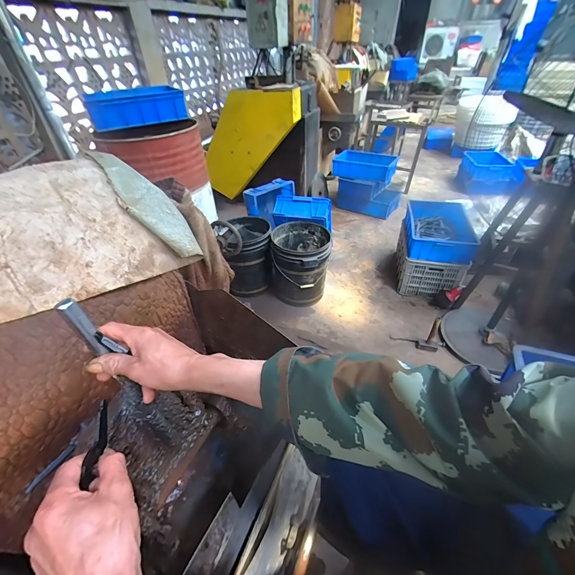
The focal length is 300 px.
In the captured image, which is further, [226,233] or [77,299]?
[226,233]

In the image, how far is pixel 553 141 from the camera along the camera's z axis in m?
1.448

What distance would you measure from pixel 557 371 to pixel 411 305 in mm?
1786

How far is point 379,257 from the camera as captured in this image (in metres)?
2.370

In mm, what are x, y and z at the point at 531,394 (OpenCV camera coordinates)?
(191, 84, 234)

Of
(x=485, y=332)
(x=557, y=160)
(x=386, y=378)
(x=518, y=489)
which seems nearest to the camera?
(x=518, y=489)

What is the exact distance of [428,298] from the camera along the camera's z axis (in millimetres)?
1967

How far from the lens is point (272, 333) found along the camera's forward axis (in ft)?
1.748

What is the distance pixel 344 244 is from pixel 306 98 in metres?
1.256

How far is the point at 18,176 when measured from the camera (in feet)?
1.407

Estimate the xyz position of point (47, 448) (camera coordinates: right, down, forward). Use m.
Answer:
(-0.316, 0.212, 0.393)

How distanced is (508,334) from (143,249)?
1844mm

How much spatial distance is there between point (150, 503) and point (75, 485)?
245 millimetres

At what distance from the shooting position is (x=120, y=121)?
1.757m

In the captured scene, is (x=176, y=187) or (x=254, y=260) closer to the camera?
(x=176, y=187)

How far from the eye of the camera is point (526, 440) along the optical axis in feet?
0.670

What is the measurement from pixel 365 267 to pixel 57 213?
2073 mm

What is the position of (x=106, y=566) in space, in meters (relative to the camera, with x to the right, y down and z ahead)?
(-0.137, 0.211, 0.226)

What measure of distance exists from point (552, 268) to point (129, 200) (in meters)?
2.084

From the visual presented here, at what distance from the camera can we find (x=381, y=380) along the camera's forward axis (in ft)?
0.950

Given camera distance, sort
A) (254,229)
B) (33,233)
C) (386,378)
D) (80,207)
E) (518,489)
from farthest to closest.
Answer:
(254,229) > (80,207) > (33,233) > (386,378) > (518,489)

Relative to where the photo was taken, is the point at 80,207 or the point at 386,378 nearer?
the point at 386,378

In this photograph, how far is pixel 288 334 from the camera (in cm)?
176.7
